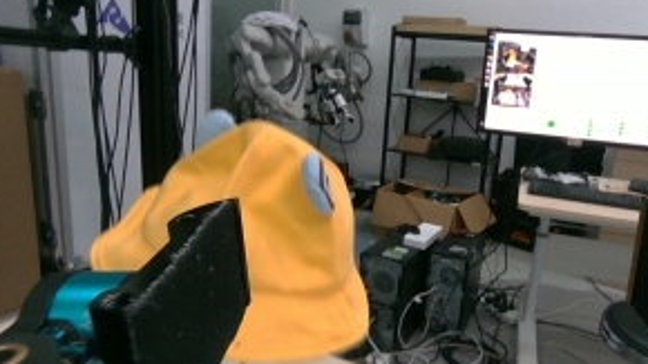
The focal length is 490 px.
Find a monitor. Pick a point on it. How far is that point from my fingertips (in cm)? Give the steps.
Where the fingertips would meet: at (424, 226), depth ≈ 11.2 cm
Monitor: at (575, 85), depth ≈ 160.7 cm
Forward = object depth - fingertip depth = 160.7 - 11.2 = 149.5 cm
Right of the fingertips ≈ 61.8 cm
Down from the fingertips ≈ -37.8 cm
Total distance = sqrt(forward^2 + right^2 + down^2) = sqrt(149.5^2 + 61.8^2 + (-37.8)^2) = 166.1 cm
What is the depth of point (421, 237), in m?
1.799
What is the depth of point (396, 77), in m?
3.370
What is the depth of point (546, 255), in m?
1.827
